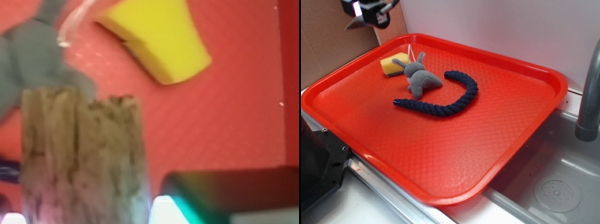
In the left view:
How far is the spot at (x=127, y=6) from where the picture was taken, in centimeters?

The depth is 16.9 cm.

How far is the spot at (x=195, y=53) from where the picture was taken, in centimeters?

The depth is 18.2 cm.

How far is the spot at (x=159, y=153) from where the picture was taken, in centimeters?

The depth is 20.9 cm.

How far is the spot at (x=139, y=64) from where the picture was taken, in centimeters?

The depth is 20.2 cm.

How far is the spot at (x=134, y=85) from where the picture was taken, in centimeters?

The depth is 20.1 cm.

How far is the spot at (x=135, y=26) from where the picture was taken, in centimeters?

The depth is 17.1 cm.

